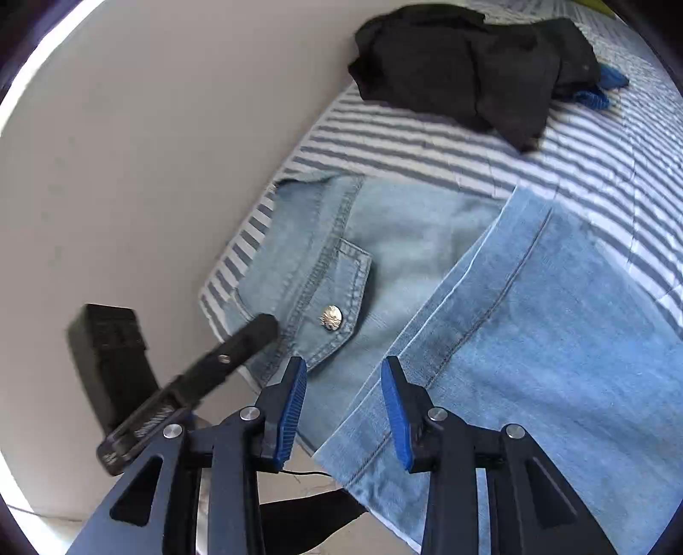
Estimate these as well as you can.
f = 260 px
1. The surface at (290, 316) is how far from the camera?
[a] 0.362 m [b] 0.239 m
[b] 0.239 m
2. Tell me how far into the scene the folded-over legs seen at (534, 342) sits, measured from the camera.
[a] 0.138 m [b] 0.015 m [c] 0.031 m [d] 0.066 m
[a] 0.138 m
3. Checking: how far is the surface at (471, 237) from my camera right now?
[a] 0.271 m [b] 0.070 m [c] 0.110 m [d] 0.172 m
[d] 0.172 m
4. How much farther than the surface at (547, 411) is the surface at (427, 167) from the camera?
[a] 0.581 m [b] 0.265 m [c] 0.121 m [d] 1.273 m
[c] 0.121 m
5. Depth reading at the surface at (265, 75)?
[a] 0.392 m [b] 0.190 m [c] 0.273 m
[c] 0.273 m
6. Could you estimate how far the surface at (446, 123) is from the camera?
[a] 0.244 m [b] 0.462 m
[a] 0.244 m
